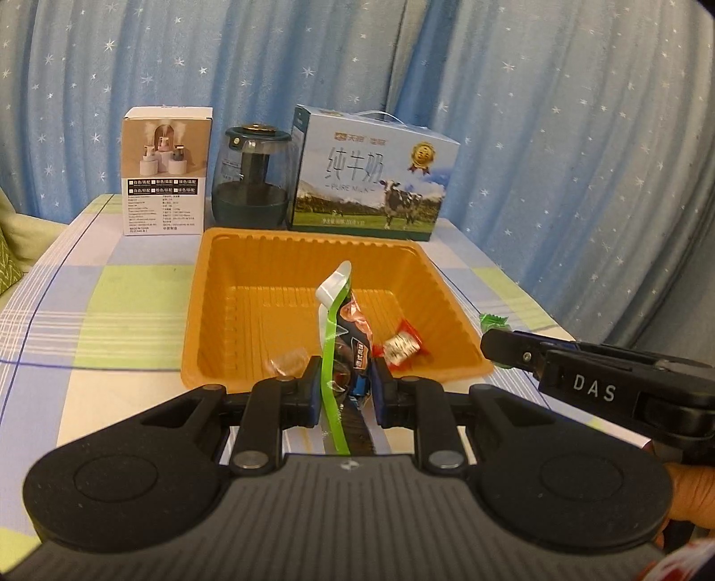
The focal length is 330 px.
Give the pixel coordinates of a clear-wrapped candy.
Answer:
(286, 362)

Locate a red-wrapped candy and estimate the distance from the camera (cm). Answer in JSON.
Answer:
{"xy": [400, 346], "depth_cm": 33.4}

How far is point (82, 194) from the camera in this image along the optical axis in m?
0.78

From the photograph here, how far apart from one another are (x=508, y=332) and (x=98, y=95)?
1.01m

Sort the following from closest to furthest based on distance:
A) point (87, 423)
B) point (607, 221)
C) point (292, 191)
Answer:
point (87, 423) < point (292, 191) < point (607, 221)

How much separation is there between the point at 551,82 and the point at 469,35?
256 millimetres

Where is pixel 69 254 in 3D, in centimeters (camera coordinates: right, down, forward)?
(-40.7, -4.1, 35.9)

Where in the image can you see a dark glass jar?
(252,176)

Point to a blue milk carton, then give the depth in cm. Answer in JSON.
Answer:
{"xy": [371, 178], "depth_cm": 53.0}

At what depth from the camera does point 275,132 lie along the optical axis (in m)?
0.46

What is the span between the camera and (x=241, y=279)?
0.39 m

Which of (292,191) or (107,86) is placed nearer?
(292,191)

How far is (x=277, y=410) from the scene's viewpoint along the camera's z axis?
0.263 ft

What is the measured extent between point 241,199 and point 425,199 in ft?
1.06

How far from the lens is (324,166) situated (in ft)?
1.62

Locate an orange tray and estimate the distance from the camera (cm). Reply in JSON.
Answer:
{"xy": [308, 237], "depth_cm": 39.2}

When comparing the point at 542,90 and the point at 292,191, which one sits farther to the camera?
the point at 542,90

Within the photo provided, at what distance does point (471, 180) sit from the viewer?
2.549ft

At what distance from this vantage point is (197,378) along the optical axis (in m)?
0.21

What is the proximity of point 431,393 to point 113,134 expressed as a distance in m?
0.98

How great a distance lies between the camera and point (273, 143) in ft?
1.46

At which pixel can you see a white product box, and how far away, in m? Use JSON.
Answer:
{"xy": [165, 174], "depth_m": 0.413}

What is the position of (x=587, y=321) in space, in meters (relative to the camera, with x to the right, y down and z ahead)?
(0.875, 0.142, 0.988)
